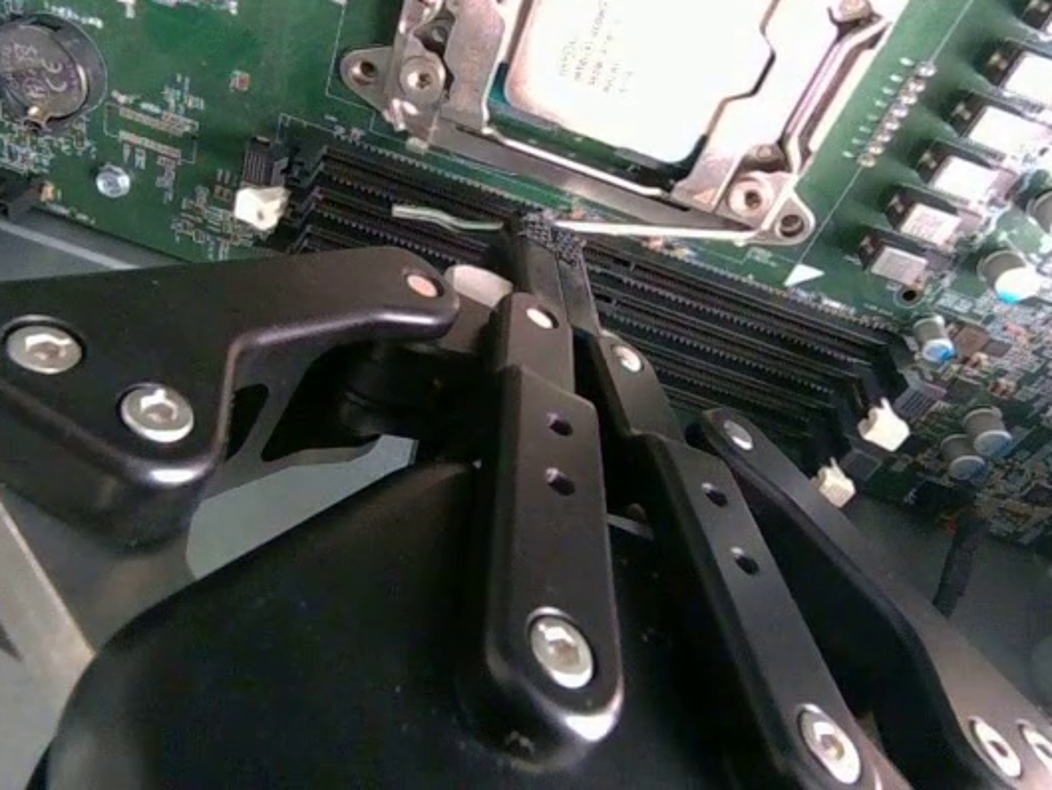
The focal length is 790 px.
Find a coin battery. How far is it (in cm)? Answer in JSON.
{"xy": [40, 64], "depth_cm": 16.5}
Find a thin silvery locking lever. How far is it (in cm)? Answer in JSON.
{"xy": [677, 231], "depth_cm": 16.7}
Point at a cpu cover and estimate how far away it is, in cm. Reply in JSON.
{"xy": [440, 24], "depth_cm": 14.8}
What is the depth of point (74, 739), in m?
0.052
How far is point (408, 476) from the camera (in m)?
0.087
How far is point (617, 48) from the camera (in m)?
0.142
